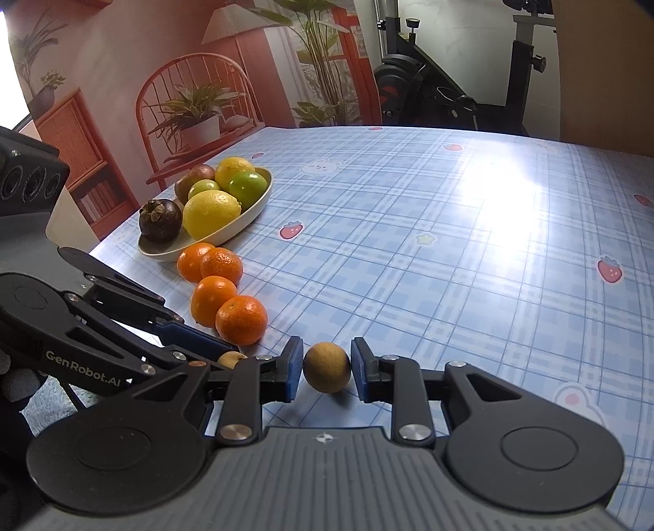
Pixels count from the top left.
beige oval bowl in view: yes
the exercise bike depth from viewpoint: 88.6 cm
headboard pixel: not visible
